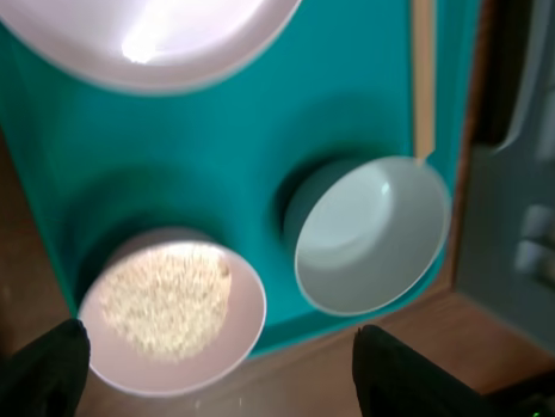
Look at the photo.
How far is the teal tray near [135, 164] in front of your fingers, counting only the direction they point?
[a] 351 millimeters
[b] 164 millimeters
[c] 513 millimeters
[d] 240 millimeters
b

Which way should the end effector shift to line up with the teal tray, left or right?
[a] right
[b] left
b

